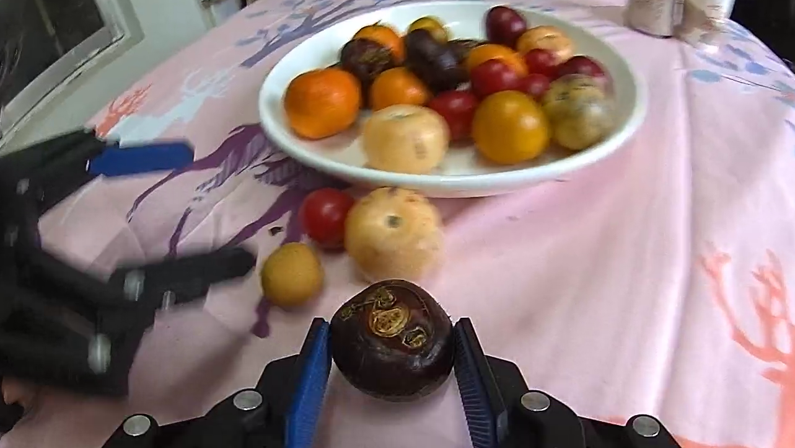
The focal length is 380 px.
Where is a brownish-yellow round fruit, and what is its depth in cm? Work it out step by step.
Location: (392, 236)
Edge pixels: (344, 235), (441, 232)
Apparent size = √((441 - 344)² + (235 - 232)²) = 97 px
True size ≈ 4.0 cm
Depth = focal length × true size / apparent size = 380 × 4.0 / 97 = 15.7 cm
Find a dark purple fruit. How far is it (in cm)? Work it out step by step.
Location: (389, 337)
Edge pixels: (357, 294), (430, 391)
Apparent size = √((430 - 357)² + (391 - 294)²) = 121 px
True size ≈ 3.8 cm
Depth = focal length × true size / apparent size = 380 × 3.8 / 121 = 11.9 cm
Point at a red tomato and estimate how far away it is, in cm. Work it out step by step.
Location: (323, 211)
Edge pixels: (316, 242), (332, 188)
Apparent size = √((332 - 316)² + (242 - 188)²) = 56 px
True size ≈ 2.6 cm
Depth = focal length × true size / apparent size = 380 × 2.6 / 56 = 17.6 cm
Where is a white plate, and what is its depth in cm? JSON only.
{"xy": [447, 180], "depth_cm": 15.4}
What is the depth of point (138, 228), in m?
0.222
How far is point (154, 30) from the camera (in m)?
1.060
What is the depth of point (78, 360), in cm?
7.1
